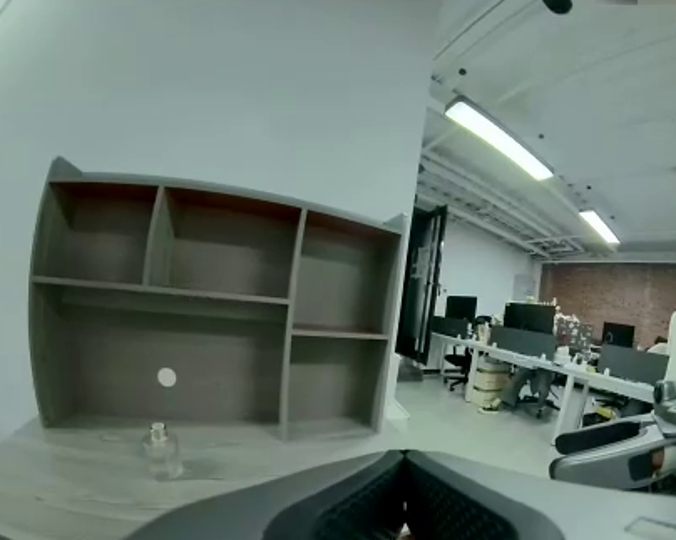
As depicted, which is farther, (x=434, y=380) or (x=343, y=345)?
(x=434, y=380)

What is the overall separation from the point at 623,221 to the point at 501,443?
147.42 inches

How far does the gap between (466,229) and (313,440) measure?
4.040m

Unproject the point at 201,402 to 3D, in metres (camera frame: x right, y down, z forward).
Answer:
(-0.369, 0.318, 0.583)

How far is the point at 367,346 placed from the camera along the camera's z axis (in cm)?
70.5

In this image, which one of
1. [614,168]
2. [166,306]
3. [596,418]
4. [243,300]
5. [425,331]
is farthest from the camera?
[425,331]

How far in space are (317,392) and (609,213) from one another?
14.088 ft

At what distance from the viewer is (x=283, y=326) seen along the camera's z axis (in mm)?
658

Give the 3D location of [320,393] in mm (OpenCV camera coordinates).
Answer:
(-61, 344, 665)

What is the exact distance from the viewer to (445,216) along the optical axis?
3242mm

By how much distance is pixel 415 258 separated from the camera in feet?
12.096

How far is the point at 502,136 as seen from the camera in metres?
1.533

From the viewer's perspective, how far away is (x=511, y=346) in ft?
6.739

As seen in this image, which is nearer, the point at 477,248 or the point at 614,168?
the point at 614,168

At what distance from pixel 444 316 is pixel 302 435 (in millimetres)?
3420

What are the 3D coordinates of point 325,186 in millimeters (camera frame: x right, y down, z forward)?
(-39, -234, 727)

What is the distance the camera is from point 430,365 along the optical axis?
3457mm

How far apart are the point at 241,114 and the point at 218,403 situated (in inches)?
29.98

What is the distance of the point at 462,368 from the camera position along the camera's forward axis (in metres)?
2.982

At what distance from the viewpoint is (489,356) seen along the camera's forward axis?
243.0 cm

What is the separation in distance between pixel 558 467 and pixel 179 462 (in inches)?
23.30

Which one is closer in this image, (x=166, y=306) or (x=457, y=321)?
(x=166, y=306)

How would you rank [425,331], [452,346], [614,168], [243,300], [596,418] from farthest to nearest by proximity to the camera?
[452,346] > [425,331] > [614,168] > [596,418] > [243,300]
